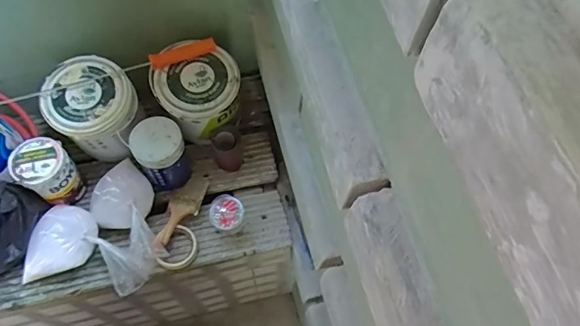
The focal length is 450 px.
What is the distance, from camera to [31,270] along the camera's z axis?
0.93 m

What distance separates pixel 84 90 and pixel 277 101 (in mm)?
409

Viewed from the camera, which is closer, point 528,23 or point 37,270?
point 528,23

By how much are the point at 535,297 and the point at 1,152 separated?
1.07 metres

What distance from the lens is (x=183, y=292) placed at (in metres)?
1.13

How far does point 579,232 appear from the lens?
7.12 inches

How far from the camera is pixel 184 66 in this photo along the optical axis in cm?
97.2

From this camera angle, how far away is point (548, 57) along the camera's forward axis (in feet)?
0.68

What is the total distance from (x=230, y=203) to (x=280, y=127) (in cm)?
20.5

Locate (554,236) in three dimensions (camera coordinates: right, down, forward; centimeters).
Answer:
(11.5, 3.2, 19.5)

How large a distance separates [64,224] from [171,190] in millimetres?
240

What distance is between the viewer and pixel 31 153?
93.1 cm

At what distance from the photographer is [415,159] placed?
1.415 feet

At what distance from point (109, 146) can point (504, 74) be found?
97.6cm

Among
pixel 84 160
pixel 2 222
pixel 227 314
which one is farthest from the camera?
pixel 227 314

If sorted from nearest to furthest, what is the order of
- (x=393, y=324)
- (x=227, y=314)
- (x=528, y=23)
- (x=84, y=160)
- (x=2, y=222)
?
(x=528, y=23)
(x=393, y=324)
(x=2, y=222)
(x=84, y=160)
(x=227, y=314)

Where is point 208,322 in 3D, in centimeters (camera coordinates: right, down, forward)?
(-26.6, 52.0, 145.5)

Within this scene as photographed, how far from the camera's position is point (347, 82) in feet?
1.79

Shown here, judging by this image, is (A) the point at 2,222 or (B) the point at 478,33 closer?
(B) the point at 478,33

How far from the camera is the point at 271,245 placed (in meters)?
1.01

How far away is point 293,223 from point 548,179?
2.849ft

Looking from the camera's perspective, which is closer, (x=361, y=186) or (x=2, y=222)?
(x=361, y=186)

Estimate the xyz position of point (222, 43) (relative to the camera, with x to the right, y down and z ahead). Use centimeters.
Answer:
(-16.4, -29.3, 109.4)
